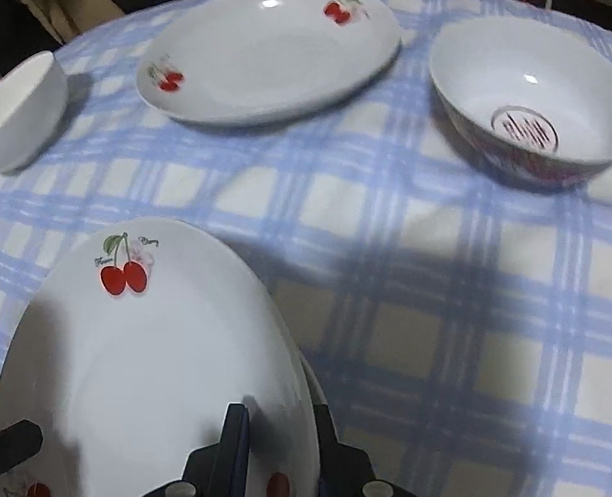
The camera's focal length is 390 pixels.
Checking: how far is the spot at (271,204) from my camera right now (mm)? 206
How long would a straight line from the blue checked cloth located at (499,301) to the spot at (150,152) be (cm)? 22.6
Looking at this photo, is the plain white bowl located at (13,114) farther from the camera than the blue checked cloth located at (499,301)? yes
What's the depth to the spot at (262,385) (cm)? 12.0
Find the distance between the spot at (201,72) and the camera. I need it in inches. 10.9
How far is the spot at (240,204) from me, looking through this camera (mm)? 210
